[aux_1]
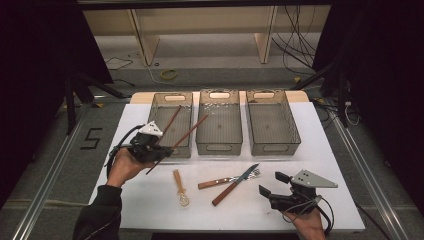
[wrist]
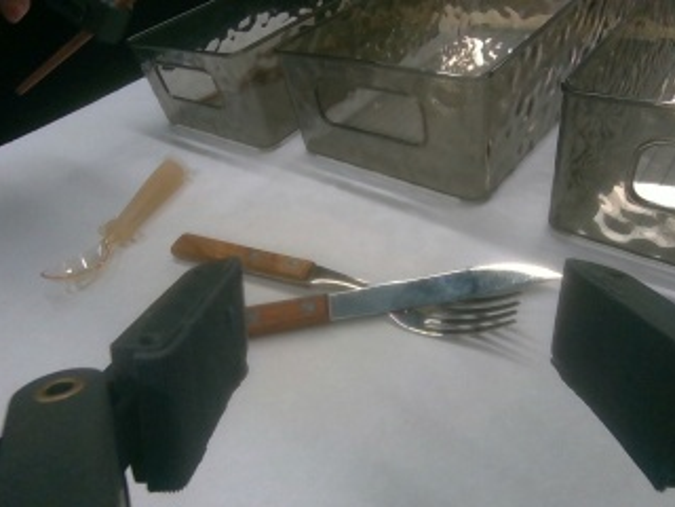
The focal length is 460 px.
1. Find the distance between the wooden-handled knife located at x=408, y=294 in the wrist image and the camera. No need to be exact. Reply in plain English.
Roughly 0.22 metres.
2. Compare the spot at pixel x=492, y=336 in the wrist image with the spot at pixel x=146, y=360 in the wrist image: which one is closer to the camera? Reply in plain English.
It looks like the spot at pixel x=146, y=360 in the wrist image is nearer.
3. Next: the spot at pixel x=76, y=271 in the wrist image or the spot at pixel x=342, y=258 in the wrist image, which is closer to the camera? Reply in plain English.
That's the spot at pixel x=342, y=258 in the wrist image.
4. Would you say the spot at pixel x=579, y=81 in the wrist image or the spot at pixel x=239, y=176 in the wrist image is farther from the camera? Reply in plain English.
The farther one is the spot at pixel x=239, y=176 in the wrist image.
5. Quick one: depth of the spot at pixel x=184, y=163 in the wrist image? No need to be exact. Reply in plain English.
It's 0.37 metres away.
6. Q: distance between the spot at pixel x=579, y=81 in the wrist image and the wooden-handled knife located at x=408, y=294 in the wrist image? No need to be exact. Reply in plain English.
0.12 metres or so.
